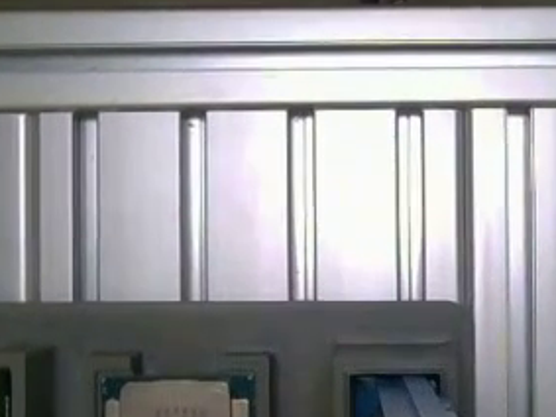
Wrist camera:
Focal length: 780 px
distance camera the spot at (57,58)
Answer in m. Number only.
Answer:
0.298
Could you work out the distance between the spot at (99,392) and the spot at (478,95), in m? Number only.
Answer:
0.169
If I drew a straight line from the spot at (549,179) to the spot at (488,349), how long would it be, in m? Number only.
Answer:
0.065
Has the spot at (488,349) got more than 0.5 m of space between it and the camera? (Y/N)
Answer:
N
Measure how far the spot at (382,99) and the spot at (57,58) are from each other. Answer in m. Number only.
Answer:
0.120
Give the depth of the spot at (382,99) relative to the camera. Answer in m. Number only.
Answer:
0.281
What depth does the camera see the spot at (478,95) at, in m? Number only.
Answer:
0.276
